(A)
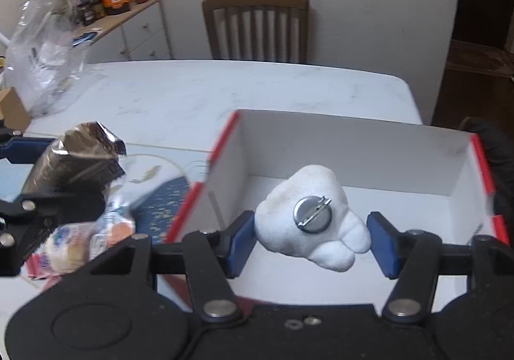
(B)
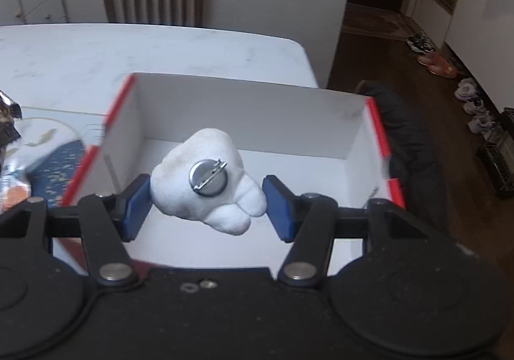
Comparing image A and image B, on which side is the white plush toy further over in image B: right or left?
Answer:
Left
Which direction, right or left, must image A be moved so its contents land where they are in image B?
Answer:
Left
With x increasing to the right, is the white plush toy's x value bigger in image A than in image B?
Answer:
Yes
